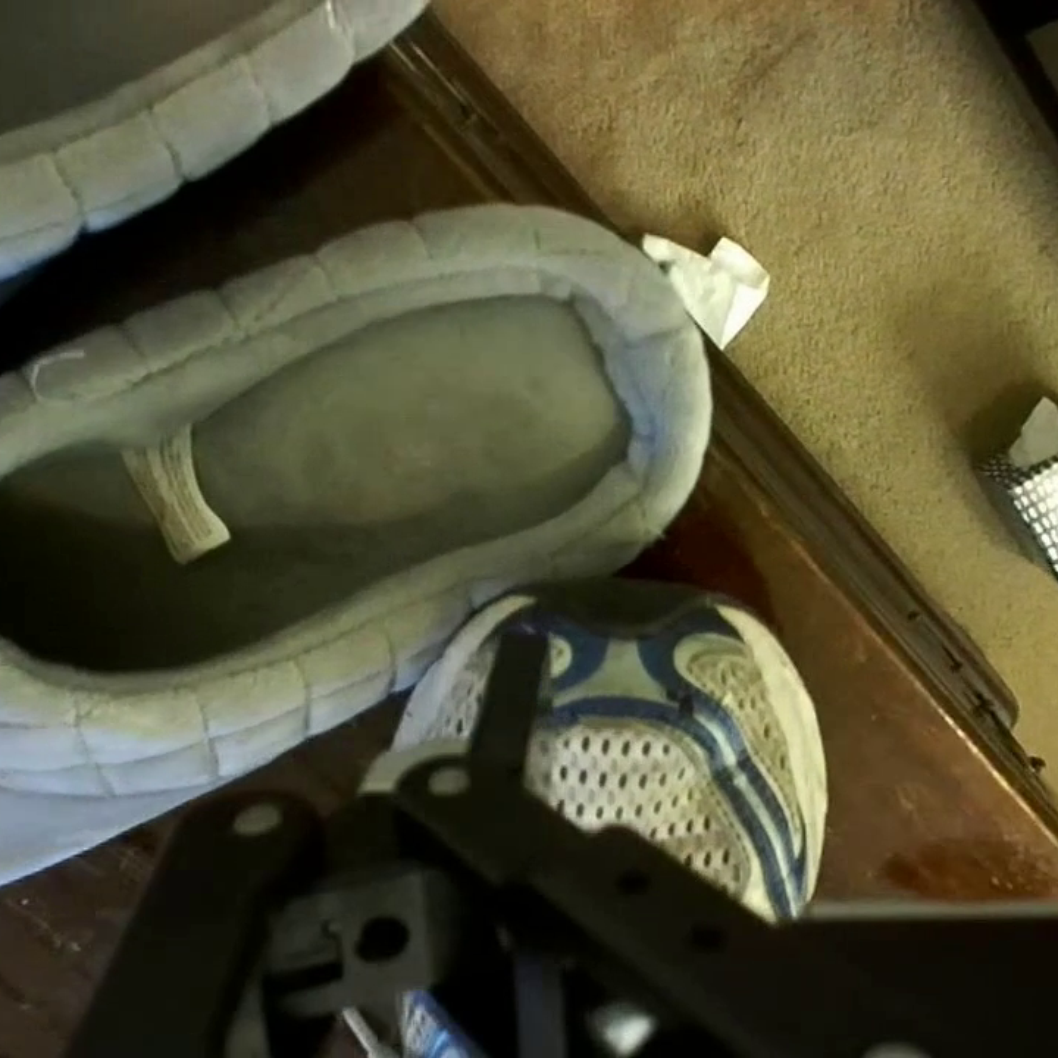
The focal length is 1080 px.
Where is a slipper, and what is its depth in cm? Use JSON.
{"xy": [175, 548], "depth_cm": 23.3}
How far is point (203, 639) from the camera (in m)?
0.244
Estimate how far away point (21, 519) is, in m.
0.232
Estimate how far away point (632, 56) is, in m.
0.933
